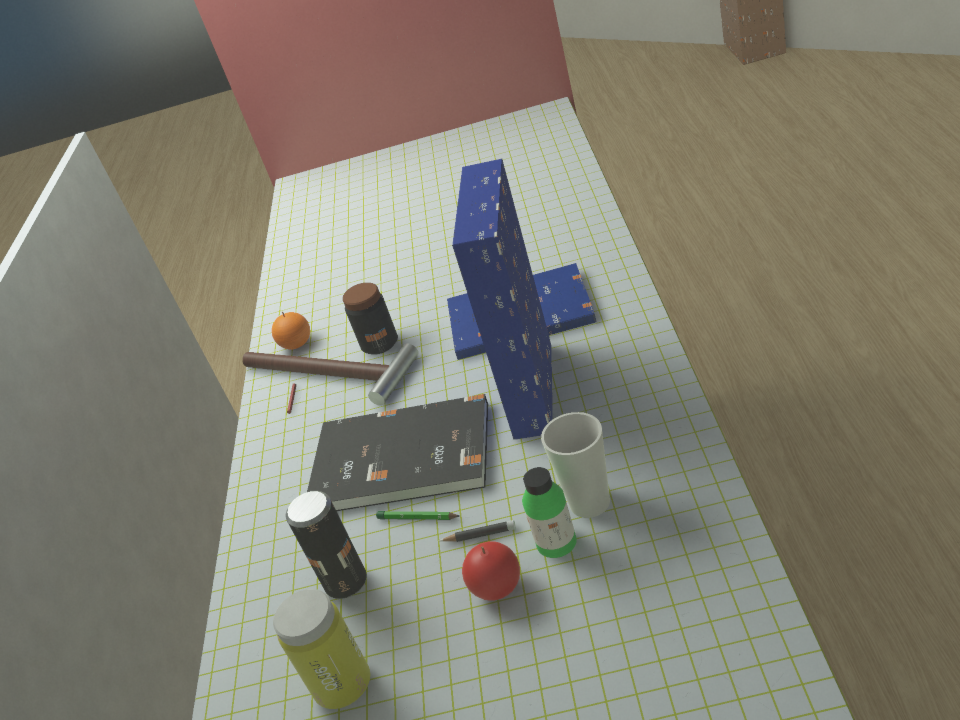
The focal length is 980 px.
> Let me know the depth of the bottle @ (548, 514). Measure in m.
Approx. 1.07 m.
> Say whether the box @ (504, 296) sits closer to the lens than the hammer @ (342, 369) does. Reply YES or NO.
YES.
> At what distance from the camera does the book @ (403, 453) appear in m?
Approx. 1.29 m.
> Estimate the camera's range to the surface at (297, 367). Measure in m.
Approx. 1.51 m.
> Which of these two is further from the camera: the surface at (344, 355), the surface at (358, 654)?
The surface at (344, 355).
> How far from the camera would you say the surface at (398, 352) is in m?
Approx. 1.47 m.
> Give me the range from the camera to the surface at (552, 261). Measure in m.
Approx. 1.60 m.
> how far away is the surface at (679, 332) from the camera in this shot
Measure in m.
Approx. 2.86 m.
